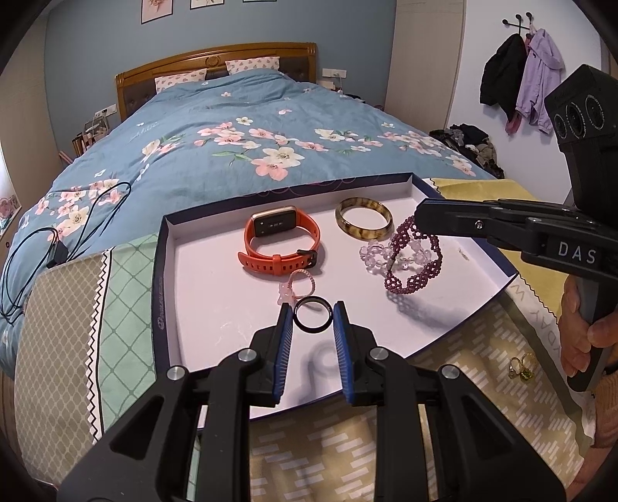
Of the blue flowered cover at (231,147) and the white tray at (162,277), which is a longer way from the camera?
The blue flowered cover.
If you measured from the camera, would point (480,386) or the orange watch at (282,241) be closer?
Point (480,386).
Depth estimate for point (462,329), please.
About 160mm.
Determine whether point (303,453) or point (150,107) is closer to the camera.
Point (303,453).
If I'm looking through this camera, how far away is point (505,161)?
About 1170mm.
Depth comparison between point (305,192) and point (176,314): which is farther?
Point (305,192).
So how far is the orange watch at (282,241) from the white tray at (162,277)?
About 111mm.
